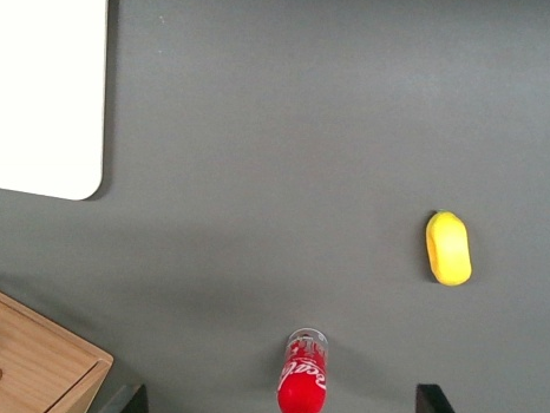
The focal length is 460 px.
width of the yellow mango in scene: 4.3 cm
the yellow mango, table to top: 5.0 cm
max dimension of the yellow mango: 8.6 cm
